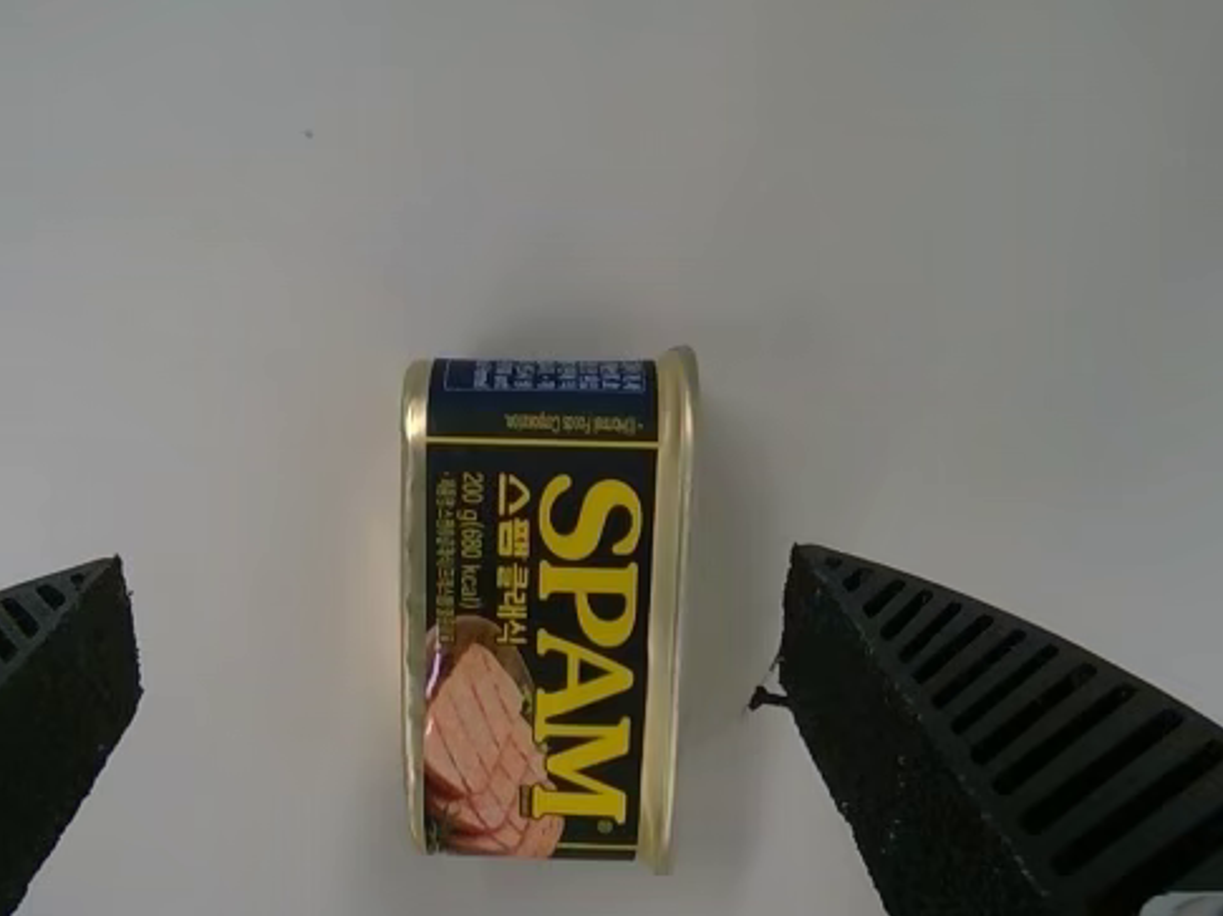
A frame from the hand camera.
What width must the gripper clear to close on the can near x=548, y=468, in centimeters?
4.9 centimeters
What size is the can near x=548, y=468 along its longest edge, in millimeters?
91 millimeters
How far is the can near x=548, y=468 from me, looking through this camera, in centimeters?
17.1 centimeters
